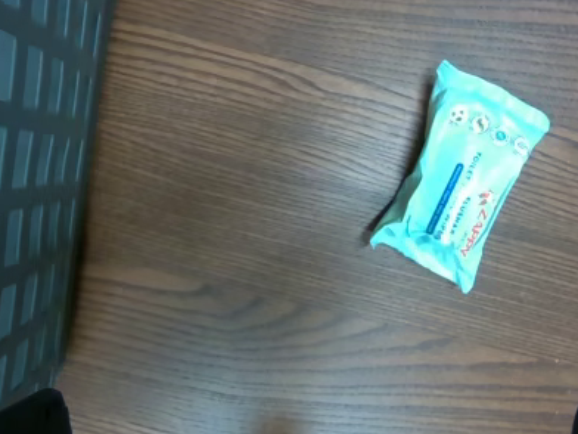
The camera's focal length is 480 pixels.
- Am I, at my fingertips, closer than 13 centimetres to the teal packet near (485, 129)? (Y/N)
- N
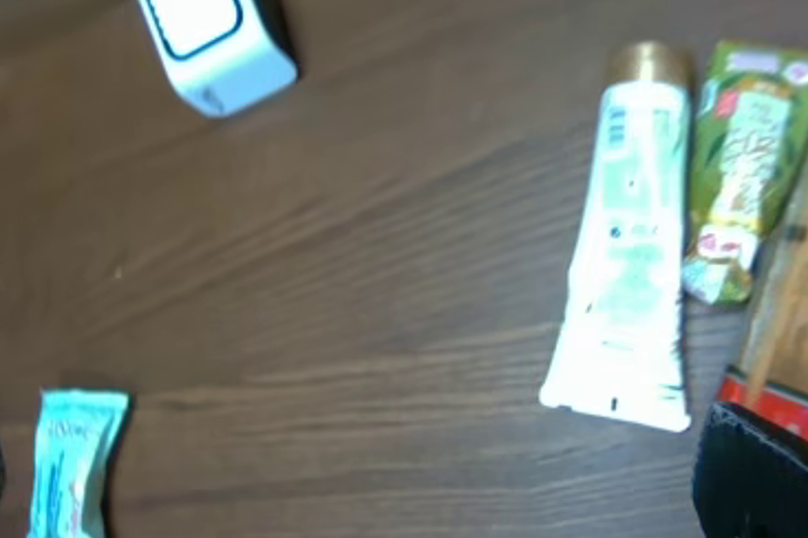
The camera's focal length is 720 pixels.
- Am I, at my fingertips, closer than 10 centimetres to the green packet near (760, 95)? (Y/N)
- N
